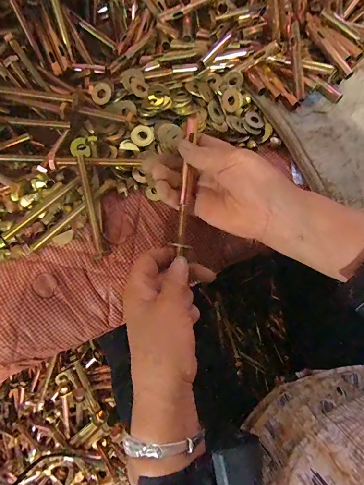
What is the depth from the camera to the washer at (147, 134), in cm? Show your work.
Opposite edges: (130, 136), (154, 136)
Actual size across the line of sight ~ 2.6 cm
Size in the image = 154 - 130 = 24 px
Focal length ~ 300 px
Distance = focal length * actual size / size in the image = 300 * 2.6 / 24 = 32.5 cm
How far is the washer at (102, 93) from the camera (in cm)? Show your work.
Opposite edges: (101, 82), (101, 105)
Actual size across the line of sight ~ 2.8 cm
Size in the image = 105 - 82 = 23 px
Distance = focal length * actual size / size in the image = 300 * 2.8 / 23 = 36.5 cm
